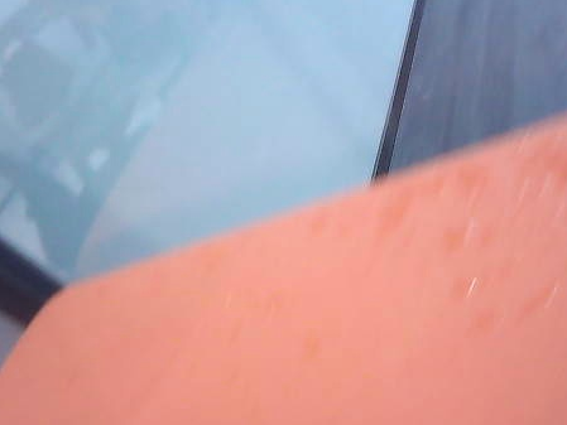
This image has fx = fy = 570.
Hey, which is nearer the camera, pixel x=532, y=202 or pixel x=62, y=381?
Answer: pixel x=532, y=202
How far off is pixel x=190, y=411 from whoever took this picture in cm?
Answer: roughly 33.2 cm
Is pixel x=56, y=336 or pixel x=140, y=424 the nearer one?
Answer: pixel x=140, y=424
